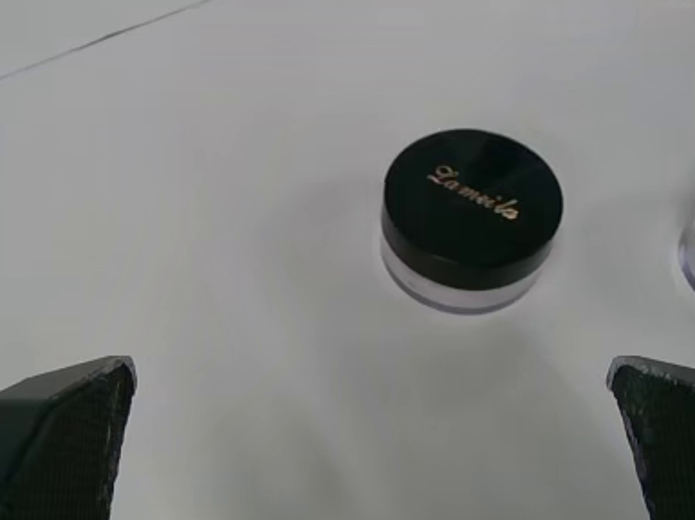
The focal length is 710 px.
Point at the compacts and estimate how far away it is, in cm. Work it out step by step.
Pixel: (472, 219)
Edges: (385, 182), (551, 237)
Span in pixels = sqrt((551 - 385)**2 + (237 - 182)**2) = 175 px
Real span ~ 5.0 cm
Depth = focal length * real span / span in pixels = 710 * 5.0 / 175 = 20.3 cm
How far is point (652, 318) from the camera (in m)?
0.211
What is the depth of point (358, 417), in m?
0.199
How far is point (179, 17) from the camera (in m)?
0.309
